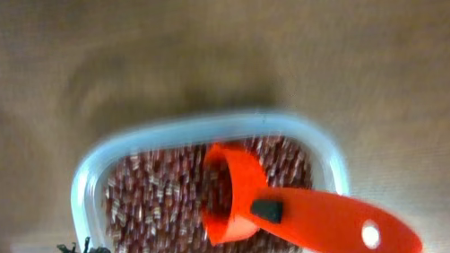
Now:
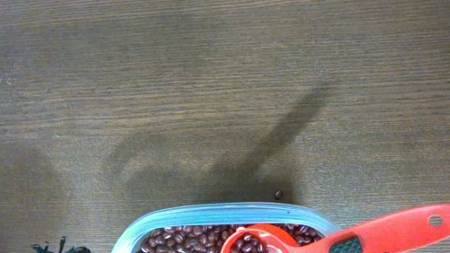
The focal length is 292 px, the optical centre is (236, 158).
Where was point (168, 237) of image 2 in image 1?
[136, 168]
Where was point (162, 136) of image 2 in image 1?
[120, 62]
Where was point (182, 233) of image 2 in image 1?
[151, 162]
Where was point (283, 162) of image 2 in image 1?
[260, 78]
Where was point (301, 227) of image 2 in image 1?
[283, 141]
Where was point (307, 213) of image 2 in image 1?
[286, 122]
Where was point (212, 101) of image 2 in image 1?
[172, 13]
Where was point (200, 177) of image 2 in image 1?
[169, 104]
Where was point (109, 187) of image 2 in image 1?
[71, 127]
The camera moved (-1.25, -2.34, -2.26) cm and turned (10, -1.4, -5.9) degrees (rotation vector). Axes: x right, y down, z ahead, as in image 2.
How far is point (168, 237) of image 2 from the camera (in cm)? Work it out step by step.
In image 1: (136, 168)
Lens distortion: small
With the camera's turn undone = (136, 168) rotated by (-10, 1.4, 5.9) degrees = (139, 209)
Shift in x = 139 - 168 = -29 px
Pixels from centre = 139 - 236 = -97 px
Depth = (focal length * move right - pixels from centre * move ahead) / shift = (292 * (-1.25) - (-97) * (-2.26)) / (-29) = (-365 - 219.22) / (-29) = -584.22 / (-29) = 20.1 cm
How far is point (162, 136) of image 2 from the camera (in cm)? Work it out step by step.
In image 1: (120, 62)
Lens distortion: small
With the camera's turn undone = (120, 62) rotated by (-10, 1.4, 5.9) degrees = (140, 106)
Shift in y = 106 - 136 = -30 px
Pixels from centre = 106 - 158 = -52 px
Depth = (focal length * move down - pixels from centre * move ahead) / shift = (292 * (-2.34) - (-52) * (-2.26)) / (-30) = (-683.28 - 117.52) / (-30) = -800.8 / (-30) = 26.7 cm
